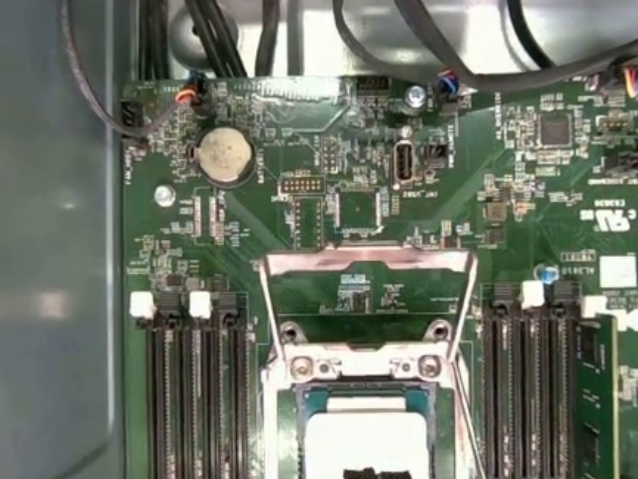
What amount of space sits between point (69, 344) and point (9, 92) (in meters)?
0.077

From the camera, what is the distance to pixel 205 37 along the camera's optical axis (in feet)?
0.774

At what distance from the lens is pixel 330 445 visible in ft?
0.672

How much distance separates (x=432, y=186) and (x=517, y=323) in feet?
0.194

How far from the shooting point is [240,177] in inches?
8.51

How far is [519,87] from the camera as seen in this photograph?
0.209m

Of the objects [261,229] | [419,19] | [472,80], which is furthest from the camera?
[261,229]

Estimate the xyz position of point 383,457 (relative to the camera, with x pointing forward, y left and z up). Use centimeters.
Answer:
(20.2, -2.3, -7.7)

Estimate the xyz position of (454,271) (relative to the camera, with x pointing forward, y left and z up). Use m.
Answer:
(0.216, -0.051, -0.012)

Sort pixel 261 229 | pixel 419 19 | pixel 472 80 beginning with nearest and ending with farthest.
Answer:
pixel 419 19, pixel 472 80, pixel 261 229

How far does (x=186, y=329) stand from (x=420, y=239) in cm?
9.2

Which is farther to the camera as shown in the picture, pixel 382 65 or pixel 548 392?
pixel 382 65

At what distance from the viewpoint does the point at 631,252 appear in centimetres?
21.1

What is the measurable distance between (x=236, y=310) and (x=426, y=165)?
0.086 m

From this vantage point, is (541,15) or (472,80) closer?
(472,80)

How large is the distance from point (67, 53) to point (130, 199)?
0.056 metres

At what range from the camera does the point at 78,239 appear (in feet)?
0.636

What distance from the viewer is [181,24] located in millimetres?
242

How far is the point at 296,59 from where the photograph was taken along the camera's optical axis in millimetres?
239

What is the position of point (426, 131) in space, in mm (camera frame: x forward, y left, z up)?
(219, -40, 40)

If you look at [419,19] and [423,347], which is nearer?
[419,19]

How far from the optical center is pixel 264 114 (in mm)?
223

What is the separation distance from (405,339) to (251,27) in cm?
14.0
